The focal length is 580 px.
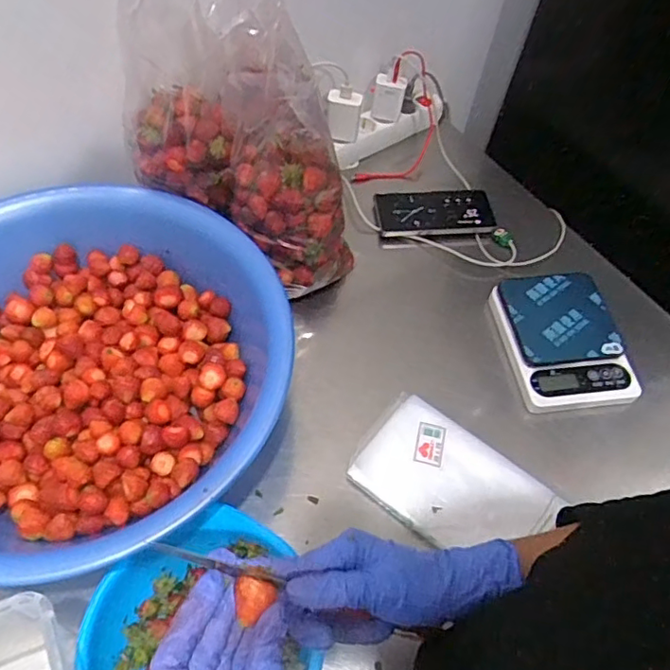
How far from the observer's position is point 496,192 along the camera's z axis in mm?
913

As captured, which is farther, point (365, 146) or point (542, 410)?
point (365, 146)

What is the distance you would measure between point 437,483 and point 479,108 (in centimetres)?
79.9

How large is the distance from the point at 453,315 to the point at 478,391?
11.7 cm

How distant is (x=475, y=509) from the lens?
57.7 cm

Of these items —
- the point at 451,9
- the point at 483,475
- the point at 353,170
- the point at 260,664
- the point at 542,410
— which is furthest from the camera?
the point at 353,170

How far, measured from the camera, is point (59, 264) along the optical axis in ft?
2.171

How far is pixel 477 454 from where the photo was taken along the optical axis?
2.034 feet

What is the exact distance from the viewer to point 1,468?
551 millimetres

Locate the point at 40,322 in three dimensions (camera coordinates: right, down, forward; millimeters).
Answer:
(-322, -14, 632)

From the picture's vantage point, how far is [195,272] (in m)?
0.671

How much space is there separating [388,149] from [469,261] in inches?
9.43

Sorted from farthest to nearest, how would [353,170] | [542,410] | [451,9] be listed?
[353,170]
[451,9]
[542,410]

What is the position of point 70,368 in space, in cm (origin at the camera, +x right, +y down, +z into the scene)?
(-27.7, 3.5, 60.4)

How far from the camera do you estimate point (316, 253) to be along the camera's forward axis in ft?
2.194

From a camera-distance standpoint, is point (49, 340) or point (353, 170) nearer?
point (49, 340)

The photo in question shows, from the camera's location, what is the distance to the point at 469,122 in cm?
114.6

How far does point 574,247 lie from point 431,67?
0.373 metres

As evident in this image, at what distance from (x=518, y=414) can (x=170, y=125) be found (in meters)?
0.501

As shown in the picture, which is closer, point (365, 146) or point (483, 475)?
point (483, 475)

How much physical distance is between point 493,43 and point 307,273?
1.771ft

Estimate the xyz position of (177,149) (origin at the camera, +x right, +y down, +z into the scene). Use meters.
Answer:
(-0.166, -0.195, 0.607)

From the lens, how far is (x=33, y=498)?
55.4cm
